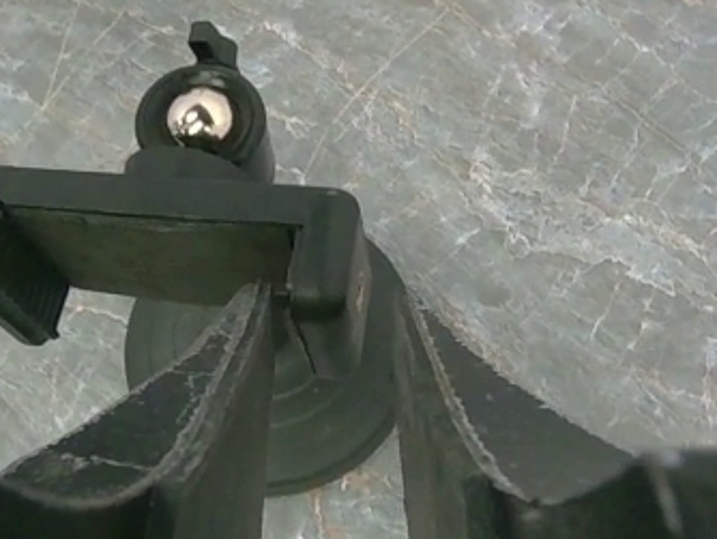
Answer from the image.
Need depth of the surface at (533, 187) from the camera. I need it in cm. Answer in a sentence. Relative to the camera, the surface at (533, 187) sits at a depth of 35.9cm.
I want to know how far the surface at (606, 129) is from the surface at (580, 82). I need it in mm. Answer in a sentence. The distance of the surface at (606, 129) from the surface at (580, 82) is about 26mm.
